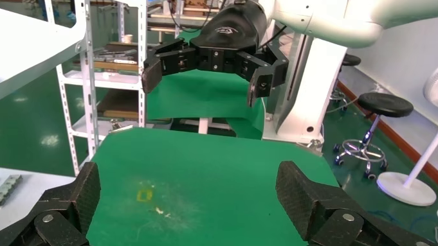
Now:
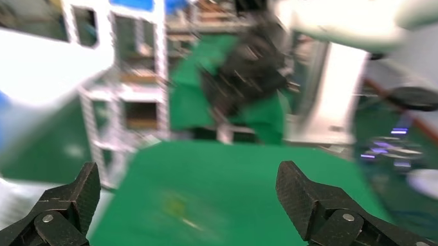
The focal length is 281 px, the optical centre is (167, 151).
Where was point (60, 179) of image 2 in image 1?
[26, 166]
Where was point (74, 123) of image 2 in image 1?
[47, 110]
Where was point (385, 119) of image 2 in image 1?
[352, 122]
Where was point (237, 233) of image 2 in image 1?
[213, 224]
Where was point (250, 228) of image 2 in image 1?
[226, 219]
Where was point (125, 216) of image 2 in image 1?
hidden
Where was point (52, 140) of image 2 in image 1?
[22, 127]
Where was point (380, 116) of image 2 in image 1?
[349, 120]
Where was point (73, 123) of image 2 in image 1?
[46, 110]
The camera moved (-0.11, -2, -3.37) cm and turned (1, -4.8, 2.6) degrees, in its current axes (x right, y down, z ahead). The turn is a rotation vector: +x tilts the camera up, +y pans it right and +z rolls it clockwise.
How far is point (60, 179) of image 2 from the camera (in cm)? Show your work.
Match in image 1: (26, 166)
Lens distortion: small
Without the rotation = (26, 166) rotated by (-1, 4.8, -2.6) degrees = (55, 176)
Disparity in x = 55 - 60 = -5 px, too small to triangulate
Estimated depth ~ 209.3 cm
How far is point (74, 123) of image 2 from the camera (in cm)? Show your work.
Match in image 1: (47, 110)
Lens distortion: small
Without the rotation = (47, 110) rotated by (-1, 4.8, -2.6) degrees = (73, 121)
Disparity in y = 121 - 123 = -2 px, too small to triangulate
Estimated depth ~ 286.0 cm
